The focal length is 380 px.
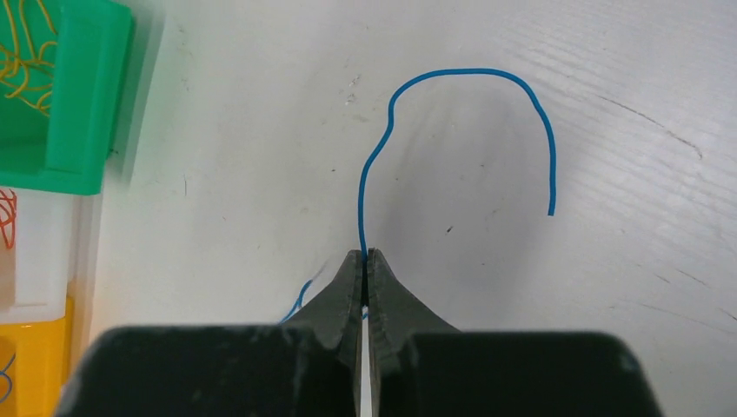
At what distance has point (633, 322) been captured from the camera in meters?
0.182

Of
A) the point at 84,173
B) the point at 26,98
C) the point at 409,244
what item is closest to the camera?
the point at 409,244

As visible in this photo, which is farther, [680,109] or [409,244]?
[409,244]

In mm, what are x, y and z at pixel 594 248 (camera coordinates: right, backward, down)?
(113, -182, 20)

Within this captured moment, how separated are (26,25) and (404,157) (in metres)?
0.282

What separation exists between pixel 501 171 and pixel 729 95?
0.095 meters

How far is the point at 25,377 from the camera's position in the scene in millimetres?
305

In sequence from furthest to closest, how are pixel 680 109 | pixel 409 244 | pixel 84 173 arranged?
pixel 84 173
pixel 409 244
pixel 680 109

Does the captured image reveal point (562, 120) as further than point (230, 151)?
No

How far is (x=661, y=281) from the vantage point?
175 millimetres

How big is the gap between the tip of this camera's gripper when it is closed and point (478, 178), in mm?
83

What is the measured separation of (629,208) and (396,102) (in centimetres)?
12.5

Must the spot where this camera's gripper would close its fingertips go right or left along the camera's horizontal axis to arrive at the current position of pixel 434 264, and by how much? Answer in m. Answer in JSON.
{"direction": "right", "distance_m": 0.040}

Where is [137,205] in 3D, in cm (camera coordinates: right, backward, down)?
(-17.1, -28.2, -0.1)

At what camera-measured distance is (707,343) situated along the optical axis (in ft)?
0.567

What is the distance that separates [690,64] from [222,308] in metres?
0.300

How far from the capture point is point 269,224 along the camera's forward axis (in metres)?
0.244

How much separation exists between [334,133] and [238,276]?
0.123 meters

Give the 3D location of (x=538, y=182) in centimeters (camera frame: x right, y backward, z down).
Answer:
(8.6, -18.5, -1.3)

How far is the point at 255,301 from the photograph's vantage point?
26.0 cm

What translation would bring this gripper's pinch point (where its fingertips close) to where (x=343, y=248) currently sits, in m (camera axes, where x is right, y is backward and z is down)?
(-0.012, -0.080, 0.007)

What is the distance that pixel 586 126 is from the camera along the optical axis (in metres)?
0.175

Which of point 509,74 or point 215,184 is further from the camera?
point 215,184

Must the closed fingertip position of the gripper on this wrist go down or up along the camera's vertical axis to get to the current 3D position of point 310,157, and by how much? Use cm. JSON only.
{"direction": "up", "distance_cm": 4.8}

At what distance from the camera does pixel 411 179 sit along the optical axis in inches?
8.16

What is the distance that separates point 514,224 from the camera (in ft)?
0.634

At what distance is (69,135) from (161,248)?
0.097m
